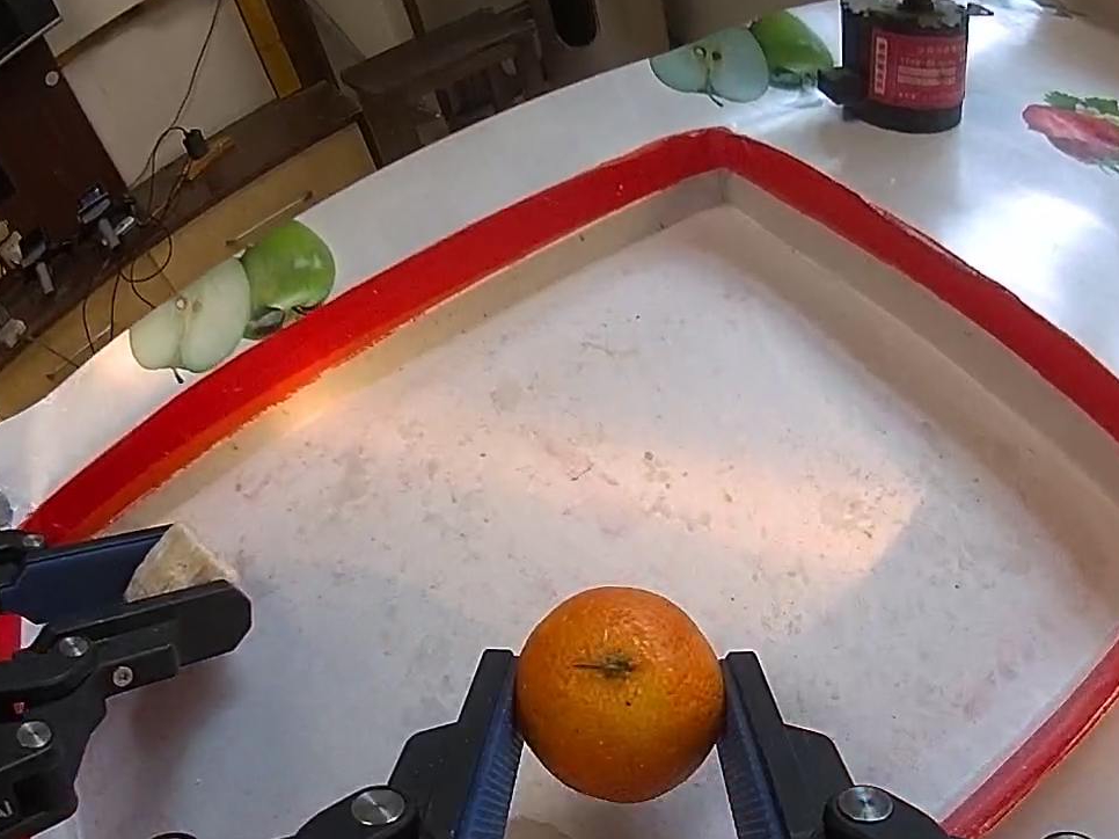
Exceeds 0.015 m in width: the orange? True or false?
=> True.
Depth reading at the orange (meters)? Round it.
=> It's roughly 0.10 m from the lens.
